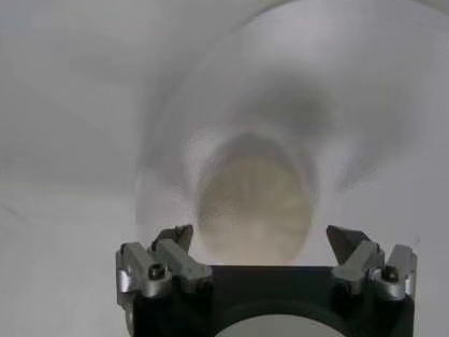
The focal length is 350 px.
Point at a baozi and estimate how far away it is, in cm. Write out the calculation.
Pixel: (254, 201)
Edges: (198, 206), (309, 206)
Size in pixels = 309 - 198 = 111 px
Real size ≈ 7.8 cm
Depth = focal length * real size / size in pixels = 350 * 7.8 / 111 = 24.6 cm
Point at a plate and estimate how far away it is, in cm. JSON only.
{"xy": [413, 112], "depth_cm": 26.5}
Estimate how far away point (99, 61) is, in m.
0.262
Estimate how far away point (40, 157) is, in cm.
25.9
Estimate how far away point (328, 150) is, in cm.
26.4
